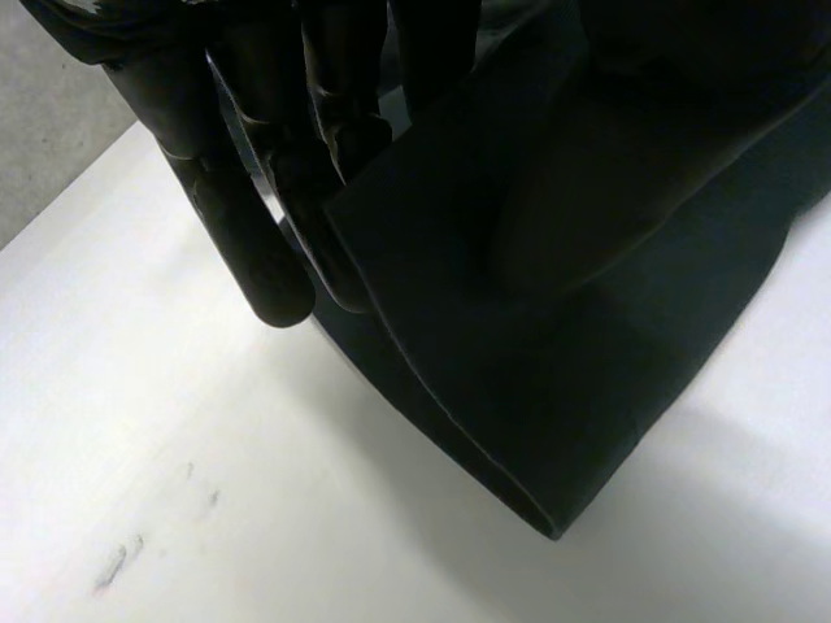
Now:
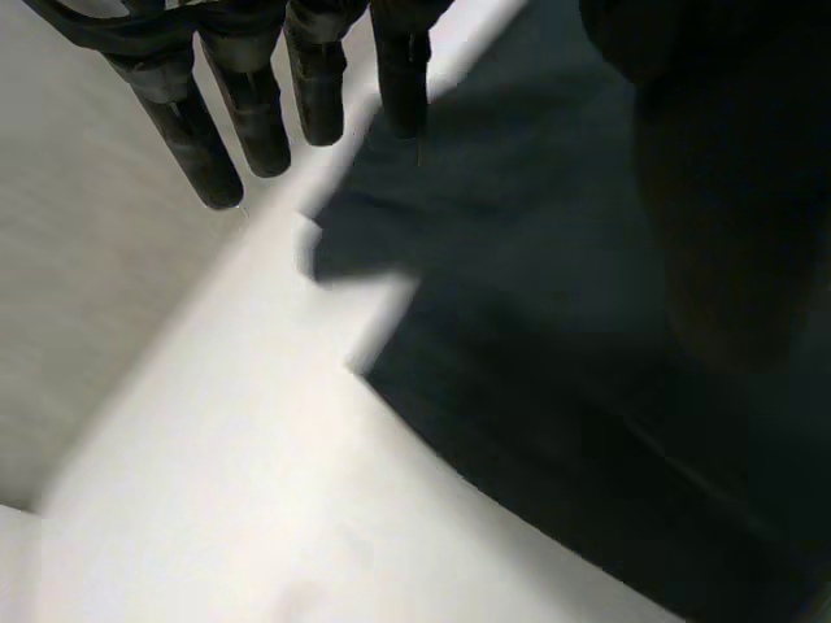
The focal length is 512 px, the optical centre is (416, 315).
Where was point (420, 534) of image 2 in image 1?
[302, 486]
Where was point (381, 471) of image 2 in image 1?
[260, 407]
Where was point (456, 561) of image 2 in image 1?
[346, 522]
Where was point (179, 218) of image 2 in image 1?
[47, 103]
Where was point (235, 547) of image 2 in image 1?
[59, 496]
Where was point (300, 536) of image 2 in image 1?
[145, 485]
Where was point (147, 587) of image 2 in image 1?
out of view
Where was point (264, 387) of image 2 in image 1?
[128, 304]
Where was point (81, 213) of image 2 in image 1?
out of view
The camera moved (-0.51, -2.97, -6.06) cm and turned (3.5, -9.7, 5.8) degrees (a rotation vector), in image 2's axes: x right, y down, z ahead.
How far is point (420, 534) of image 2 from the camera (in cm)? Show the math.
Same point in image 1: (302, 486)
Lens distortion: small
With the camera's turn undone = (302, 486) rotated by (-3.5, 9.7, -5.8) degrees = (408, 524)
Disparity in x = 408 - 420 = -12 px
Pixels from centre = 408 - 416 = -8 px
Depth = (focal length * move right - pixels from centre * move ahead) / disparity = (512 * (-0.51) - (-8) * (-6.06)) / (-12) = (-261.12 - 48.48) / (-12) = -309.6 / (-12) = 25.8 cm
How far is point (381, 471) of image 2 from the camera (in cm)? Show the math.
Same point in image 1: (260, 407)
Lens distortion: small
With the camera's turn undone = (260, 407) rotated by (-3.5, 9.7, -5.8) degrees = (361, 447)
Disparity in y = 447 - 471 = -24 px
Pixels from centre = 447 - 315 = 132 px
Depth = (focal length * move down - pixels from centre * move ahead) / disparity = (512 * (-2.97) - 132 * (-6.06)) / (-24) = (-1520.64 - (-799.92)) / (-24) = -720.72 / (-24) = 30.0 cm
